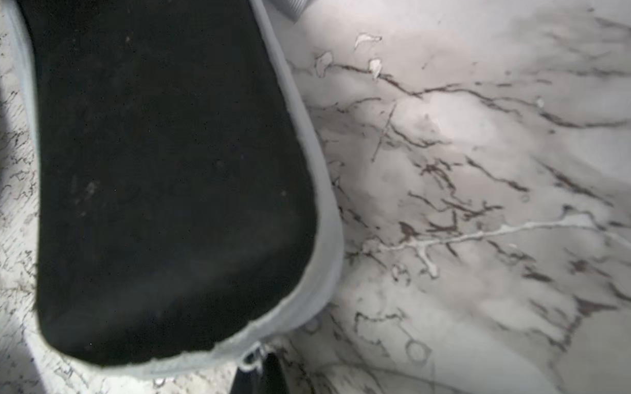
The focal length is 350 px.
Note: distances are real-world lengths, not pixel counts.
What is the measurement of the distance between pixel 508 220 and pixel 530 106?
3.2 cm

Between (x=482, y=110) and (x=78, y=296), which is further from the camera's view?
(x=482, y=110)

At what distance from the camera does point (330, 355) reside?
10.4cm

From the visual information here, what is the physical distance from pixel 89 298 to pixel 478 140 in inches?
4.52

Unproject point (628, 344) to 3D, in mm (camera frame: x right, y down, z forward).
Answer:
(68, 30, 91)

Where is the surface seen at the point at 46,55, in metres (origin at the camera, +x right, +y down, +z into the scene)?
(-0.092, -0.045, 0.103)

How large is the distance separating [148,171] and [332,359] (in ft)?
0.24

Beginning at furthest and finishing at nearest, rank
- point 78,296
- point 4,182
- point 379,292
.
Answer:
point 4,182
point 379,292
point 78,296

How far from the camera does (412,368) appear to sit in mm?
99

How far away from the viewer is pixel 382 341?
0.10m

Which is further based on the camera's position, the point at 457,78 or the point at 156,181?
the point at 457,78

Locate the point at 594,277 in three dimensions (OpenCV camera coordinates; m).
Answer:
(0.065, 0.018, 0.095)

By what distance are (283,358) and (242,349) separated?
0.79 inches

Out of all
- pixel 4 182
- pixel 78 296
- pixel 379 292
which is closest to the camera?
pixel 78 296

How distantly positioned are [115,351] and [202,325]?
24mm

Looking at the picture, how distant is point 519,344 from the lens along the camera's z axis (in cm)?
9.5

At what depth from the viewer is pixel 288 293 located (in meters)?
0.09

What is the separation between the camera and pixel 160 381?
114 millimetres

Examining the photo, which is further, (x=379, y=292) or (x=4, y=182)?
(x=4, y=182)

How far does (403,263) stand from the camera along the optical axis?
0.346ft

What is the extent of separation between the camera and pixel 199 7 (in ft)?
0.34

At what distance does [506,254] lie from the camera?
0.10m

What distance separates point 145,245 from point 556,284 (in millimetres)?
103
